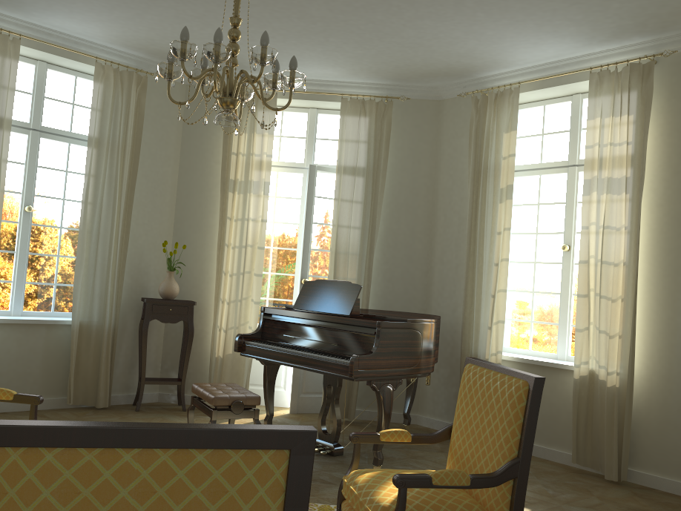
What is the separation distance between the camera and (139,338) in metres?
6.81

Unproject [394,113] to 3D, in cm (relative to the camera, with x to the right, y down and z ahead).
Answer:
(59, -155, 717)

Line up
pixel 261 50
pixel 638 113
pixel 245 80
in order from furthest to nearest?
pixel 638 113 → pixel 245 80 → pixel 261 50

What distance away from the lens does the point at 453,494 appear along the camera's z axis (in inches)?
106

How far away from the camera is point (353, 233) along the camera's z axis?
6.95m

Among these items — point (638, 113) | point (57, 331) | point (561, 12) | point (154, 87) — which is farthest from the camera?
point (154, 87)

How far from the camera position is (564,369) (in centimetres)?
583

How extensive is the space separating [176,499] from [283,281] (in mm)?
6154

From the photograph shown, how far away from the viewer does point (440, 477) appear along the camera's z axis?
2477 millimetres

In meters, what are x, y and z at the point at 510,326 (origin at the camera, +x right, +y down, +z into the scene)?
(1.71, 0.72, 6.63)

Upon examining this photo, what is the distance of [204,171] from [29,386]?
110 inches

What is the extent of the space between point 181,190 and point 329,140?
1756 mm

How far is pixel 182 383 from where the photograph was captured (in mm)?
6735

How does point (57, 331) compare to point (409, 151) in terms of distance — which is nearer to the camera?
point (57, 331)

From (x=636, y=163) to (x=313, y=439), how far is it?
485 cm

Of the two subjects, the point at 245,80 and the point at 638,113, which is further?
the point at 638,113

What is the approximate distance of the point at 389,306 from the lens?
7.06 metres

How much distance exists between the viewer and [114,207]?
6529 millimetres

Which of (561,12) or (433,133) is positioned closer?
(561,12)

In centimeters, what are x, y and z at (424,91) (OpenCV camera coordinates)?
(91, -177, 710)

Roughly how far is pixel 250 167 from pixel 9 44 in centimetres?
250

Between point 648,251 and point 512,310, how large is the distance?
1577 mm

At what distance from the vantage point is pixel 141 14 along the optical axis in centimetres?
566
